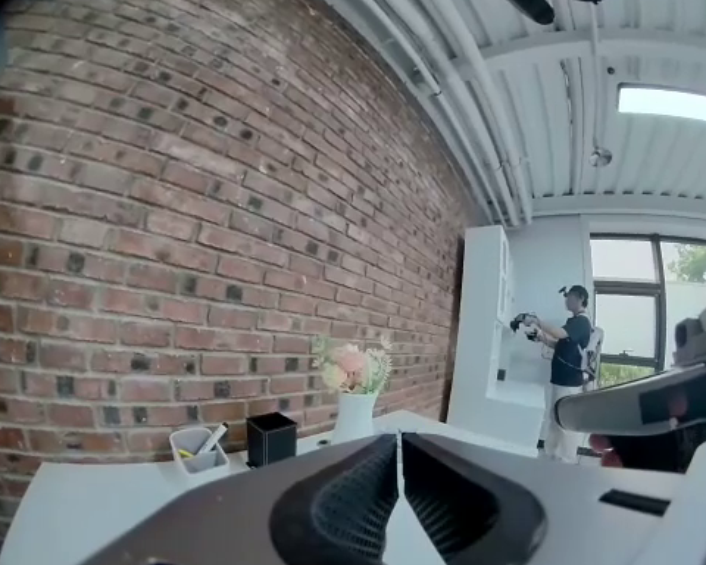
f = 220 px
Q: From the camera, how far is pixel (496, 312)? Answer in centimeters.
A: 117.2 centimeters
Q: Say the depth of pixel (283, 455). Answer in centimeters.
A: 40.6 centimeters
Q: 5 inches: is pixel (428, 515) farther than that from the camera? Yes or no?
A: No
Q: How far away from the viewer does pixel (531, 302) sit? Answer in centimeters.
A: 190.9 centimeters
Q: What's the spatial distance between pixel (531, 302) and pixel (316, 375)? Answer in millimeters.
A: 2377 millimeters
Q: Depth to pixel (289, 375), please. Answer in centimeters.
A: 60.3 centimeters
